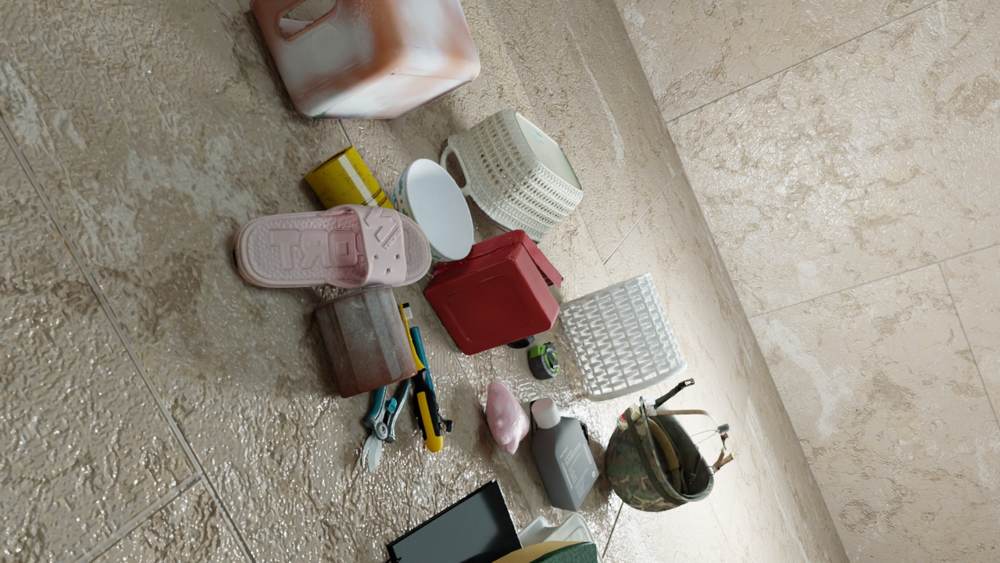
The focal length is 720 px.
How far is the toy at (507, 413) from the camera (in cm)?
101.4
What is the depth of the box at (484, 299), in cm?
100.1
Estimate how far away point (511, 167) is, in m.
1.142
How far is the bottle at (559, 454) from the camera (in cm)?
107.9
